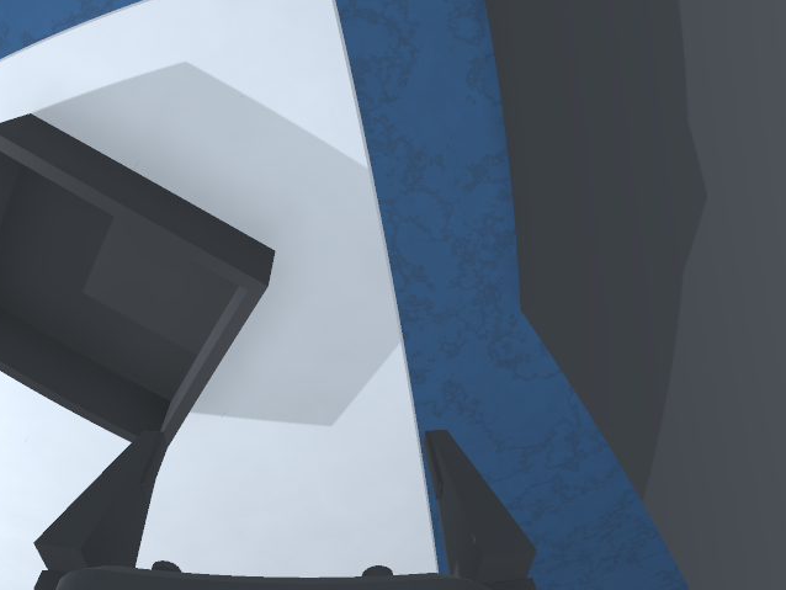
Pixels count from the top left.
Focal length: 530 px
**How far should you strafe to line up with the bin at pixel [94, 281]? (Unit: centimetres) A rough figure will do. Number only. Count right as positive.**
-14

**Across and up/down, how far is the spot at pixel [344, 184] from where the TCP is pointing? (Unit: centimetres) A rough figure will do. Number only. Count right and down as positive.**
(+2, -3)

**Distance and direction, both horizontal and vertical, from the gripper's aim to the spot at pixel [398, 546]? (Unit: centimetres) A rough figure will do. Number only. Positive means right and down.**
(+8, +30)

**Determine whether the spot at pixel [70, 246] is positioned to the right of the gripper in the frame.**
No.

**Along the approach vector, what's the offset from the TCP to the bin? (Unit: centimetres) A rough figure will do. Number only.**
19

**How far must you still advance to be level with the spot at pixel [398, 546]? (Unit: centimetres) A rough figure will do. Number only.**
21

